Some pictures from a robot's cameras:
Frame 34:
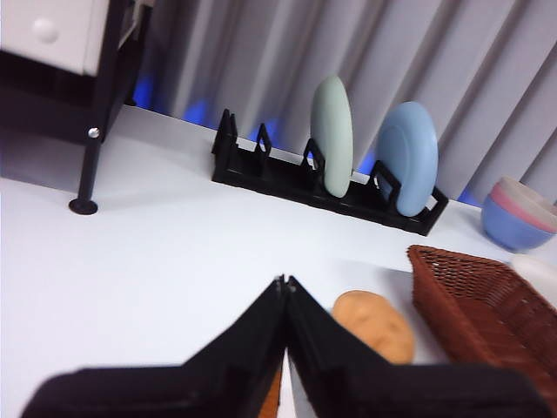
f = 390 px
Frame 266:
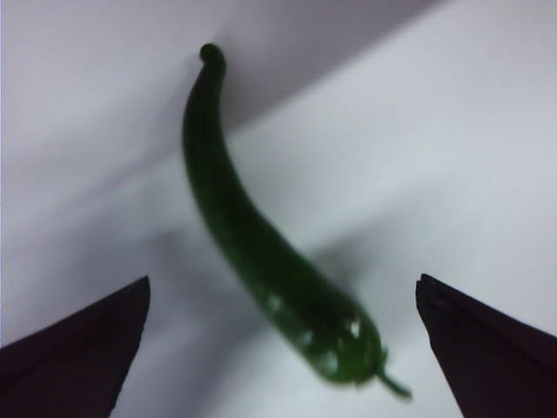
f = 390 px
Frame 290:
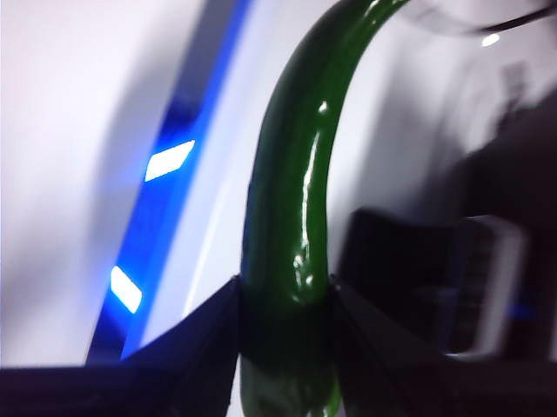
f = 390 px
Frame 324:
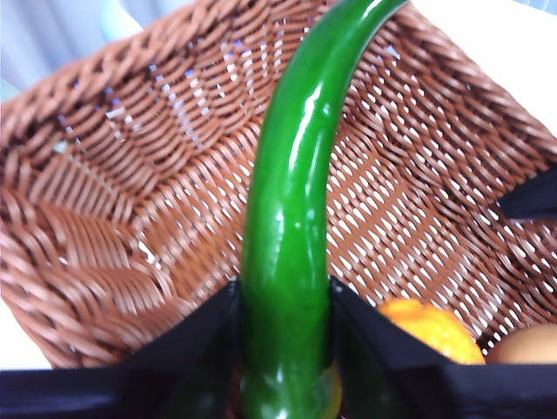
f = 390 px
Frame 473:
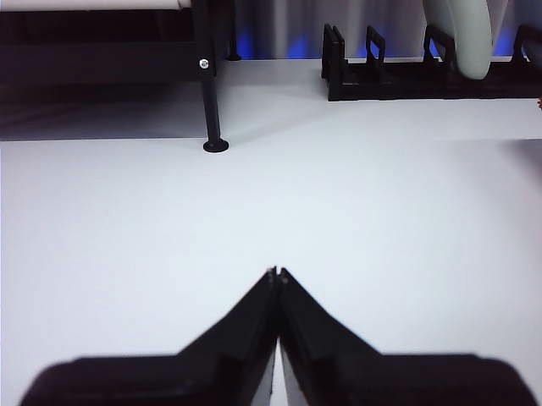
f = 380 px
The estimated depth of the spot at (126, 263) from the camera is 28.9 centimetres.
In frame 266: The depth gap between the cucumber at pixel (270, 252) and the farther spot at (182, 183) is 3.3 centimetres.
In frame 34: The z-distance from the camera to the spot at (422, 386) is 5.3 centimetres.
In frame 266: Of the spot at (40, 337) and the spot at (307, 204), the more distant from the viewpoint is the spot at (307, 204).
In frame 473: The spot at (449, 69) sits 55.5 centimetres from the camera.
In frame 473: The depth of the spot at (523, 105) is 53.0 centimetres.
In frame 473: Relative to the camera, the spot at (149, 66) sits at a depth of 36.7 centimetres.
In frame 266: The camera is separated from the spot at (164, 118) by 20.0 centimetres.
